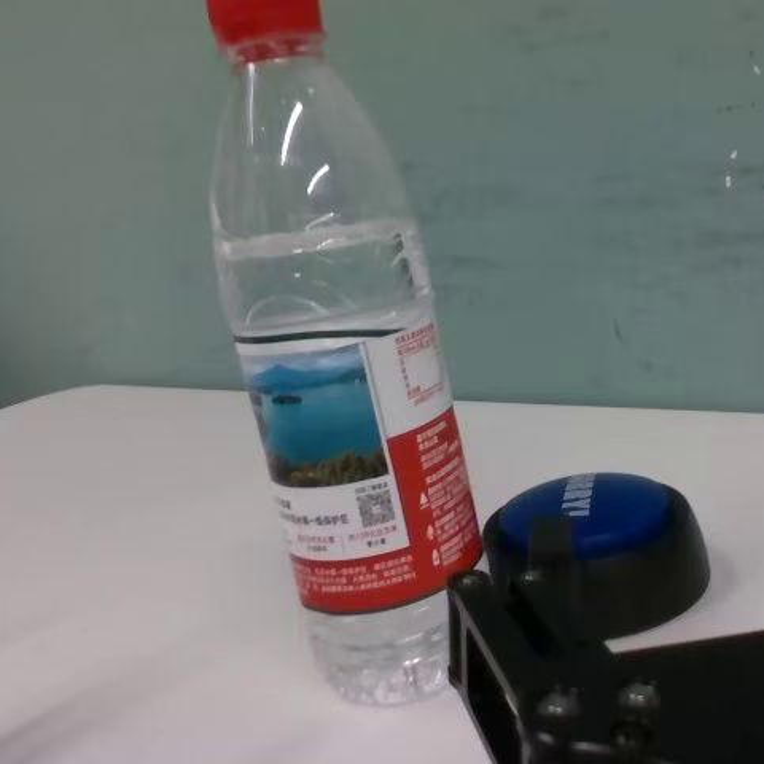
Input: What does the label at pixel [354, 413] measure across? Tell me briefly.
Output: Maybe 2.3 inches.
Input: Next: overall length of the label at pixel [354, 413]. Tell me briefly.
Output: Estimated 3.4 inches.
Input: What depth would a depth sensor at the camera report for the bottle? Tell me briefly.
Output: 10.8 inches, roughly.
